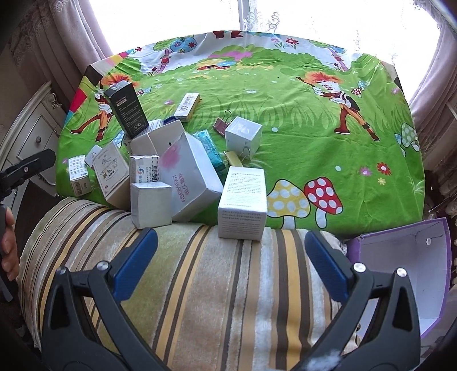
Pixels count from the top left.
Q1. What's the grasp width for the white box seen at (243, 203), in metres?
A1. ~0.041 m

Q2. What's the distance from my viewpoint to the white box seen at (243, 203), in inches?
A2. ~5.9 in

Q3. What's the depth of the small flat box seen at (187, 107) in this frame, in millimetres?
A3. ~305 mm

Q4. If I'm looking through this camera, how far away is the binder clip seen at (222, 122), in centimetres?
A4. ~27.5 cm

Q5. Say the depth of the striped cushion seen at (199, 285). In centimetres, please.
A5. ~11.0 cm

